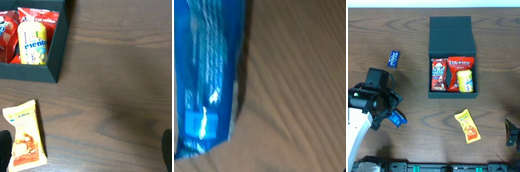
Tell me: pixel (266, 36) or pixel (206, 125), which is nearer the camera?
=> Pixel (206, 125) sits closer.
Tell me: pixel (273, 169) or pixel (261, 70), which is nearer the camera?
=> Pixel (261, 70) sits closer.
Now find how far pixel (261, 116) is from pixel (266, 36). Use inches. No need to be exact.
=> That's roughly 3 inches.
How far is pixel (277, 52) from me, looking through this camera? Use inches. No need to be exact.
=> The camera is 8 inches from pixel (277, 52).
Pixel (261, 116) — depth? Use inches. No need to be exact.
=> Maybe 9 inches.
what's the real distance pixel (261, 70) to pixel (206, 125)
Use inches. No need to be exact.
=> My estimate is 3 inches.
